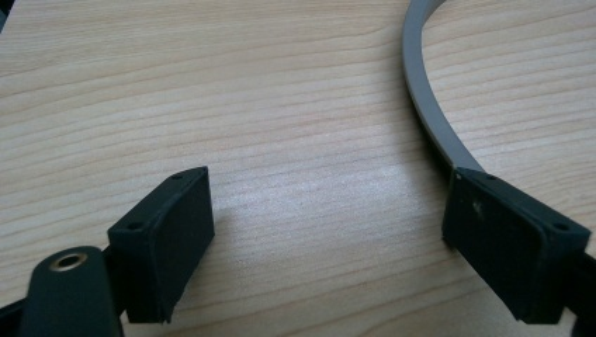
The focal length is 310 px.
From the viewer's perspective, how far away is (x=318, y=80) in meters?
0.14

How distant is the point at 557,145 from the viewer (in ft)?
0.39

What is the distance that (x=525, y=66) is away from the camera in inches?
5.47

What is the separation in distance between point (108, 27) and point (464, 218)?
180mm

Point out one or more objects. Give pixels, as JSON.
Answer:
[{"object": "ring", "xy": [422, 91]}]

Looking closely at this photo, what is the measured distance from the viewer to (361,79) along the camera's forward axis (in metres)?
0.14

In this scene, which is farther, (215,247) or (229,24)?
(229,24)

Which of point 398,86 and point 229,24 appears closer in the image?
point 398,86

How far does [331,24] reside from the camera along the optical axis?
15.4 centimetres

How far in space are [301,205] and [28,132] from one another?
115 millimetres

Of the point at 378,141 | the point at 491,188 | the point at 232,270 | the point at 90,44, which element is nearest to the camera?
the point at 491,188

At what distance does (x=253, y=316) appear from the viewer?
8.9 cm

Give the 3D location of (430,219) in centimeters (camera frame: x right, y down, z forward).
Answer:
(4.5, 1.7, 10.3)

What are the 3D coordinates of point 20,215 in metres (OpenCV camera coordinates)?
(-0.096, 0.016, 0.105)

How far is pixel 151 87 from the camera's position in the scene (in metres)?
0.13

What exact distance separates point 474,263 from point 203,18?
0.16 metres

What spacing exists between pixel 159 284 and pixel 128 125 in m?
0.08

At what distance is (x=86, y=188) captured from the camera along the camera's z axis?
110 mm
